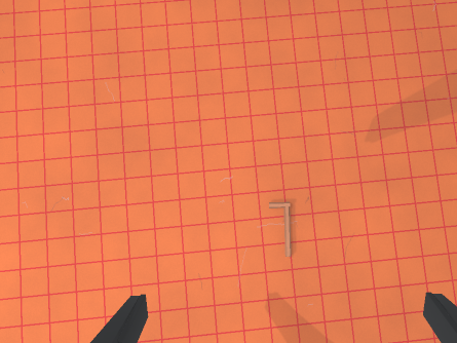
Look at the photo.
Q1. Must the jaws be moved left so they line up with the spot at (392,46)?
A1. nope

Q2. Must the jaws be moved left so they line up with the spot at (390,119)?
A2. nope

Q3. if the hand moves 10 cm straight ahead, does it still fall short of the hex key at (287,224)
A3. nope

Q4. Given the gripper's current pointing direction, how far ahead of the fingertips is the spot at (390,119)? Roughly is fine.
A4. 12 cm

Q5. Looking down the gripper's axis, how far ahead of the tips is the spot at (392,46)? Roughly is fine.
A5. 14 cm

